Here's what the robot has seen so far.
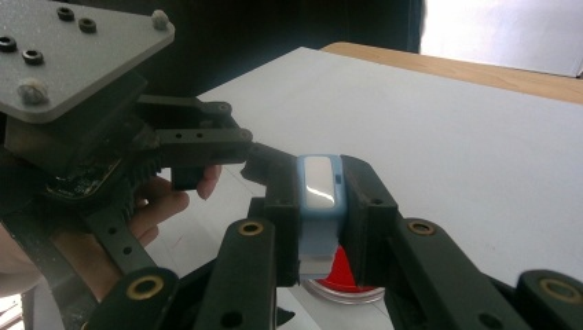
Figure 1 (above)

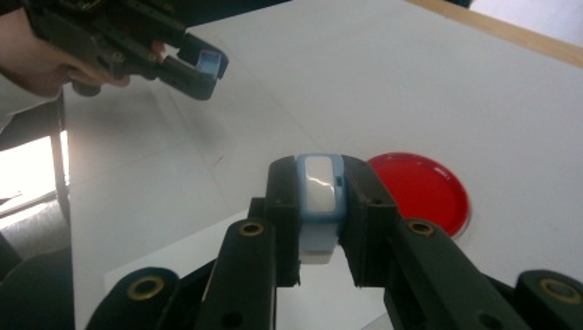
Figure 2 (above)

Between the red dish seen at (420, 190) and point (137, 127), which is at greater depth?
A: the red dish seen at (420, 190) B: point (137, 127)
B
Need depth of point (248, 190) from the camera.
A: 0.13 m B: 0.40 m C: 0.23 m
C
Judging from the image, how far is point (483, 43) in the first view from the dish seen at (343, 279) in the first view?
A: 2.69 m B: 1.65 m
B
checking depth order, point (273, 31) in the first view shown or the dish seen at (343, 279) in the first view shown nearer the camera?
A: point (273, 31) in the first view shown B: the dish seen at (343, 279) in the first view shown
B
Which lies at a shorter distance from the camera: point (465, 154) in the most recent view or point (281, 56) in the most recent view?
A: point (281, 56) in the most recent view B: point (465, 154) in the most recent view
B
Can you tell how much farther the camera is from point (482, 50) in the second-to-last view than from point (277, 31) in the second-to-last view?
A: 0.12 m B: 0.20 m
B
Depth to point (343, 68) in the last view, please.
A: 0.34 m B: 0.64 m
A
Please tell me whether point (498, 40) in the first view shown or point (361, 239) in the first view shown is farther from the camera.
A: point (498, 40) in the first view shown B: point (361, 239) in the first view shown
A
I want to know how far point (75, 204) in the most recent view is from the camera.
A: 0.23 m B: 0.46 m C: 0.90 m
A
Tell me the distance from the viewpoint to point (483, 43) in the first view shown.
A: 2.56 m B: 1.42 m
B
